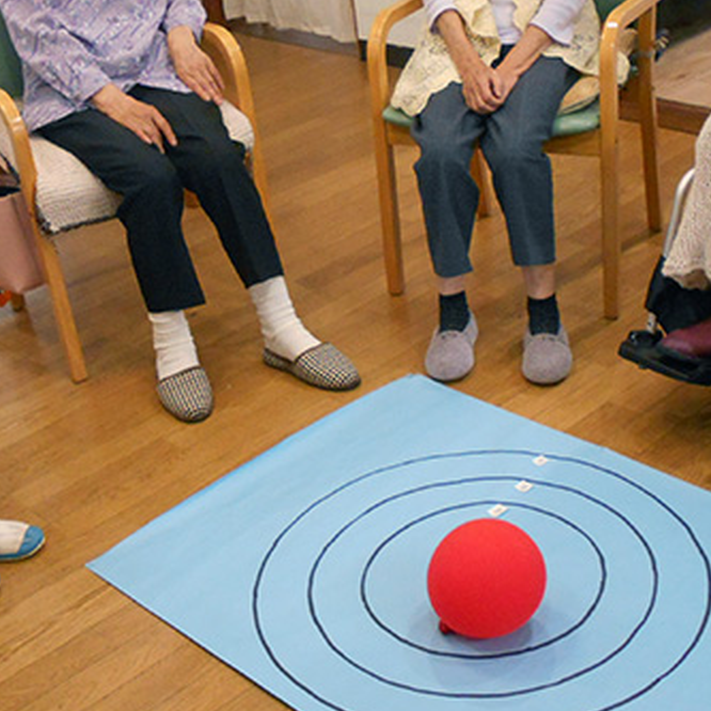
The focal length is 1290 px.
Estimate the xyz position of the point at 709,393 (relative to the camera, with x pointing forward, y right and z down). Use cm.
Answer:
(250, 68, 7)

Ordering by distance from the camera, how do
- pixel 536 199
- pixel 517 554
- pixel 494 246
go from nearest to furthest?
pixel 517 554
pixel 536 199
pixel 494 246

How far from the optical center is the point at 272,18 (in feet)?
16.8

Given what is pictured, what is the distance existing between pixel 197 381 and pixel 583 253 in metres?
1.01

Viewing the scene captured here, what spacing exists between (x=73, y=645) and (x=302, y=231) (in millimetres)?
1580

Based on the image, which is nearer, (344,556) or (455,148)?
(344,556)

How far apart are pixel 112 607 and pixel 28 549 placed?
0.75ft

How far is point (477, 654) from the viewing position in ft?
6.37

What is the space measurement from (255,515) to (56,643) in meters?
0.42

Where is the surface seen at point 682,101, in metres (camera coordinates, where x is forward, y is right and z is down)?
(3.71, 0.94, -0.73)

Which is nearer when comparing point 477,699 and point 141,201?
point 477,699

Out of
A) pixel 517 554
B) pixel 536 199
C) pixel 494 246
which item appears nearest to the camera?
pixel 517 554

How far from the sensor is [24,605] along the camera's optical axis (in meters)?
2.19

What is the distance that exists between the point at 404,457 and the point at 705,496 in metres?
0.54

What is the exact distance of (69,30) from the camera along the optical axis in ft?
8.98

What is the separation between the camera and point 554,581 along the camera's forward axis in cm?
205

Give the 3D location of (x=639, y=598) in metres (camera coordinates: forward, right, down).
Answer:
(2.00, 0.43, 0.37)

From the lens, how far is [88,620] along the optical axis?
2.13m

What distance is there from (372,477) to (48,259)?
0.87 meters

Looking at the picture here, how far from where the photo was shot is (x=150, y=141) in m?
2.67

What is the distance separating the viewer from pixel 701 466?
2290mm

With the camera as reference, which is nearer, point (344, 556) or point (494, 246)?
point (344, 556)

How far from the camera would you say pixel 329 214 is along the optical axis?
11.4 ft
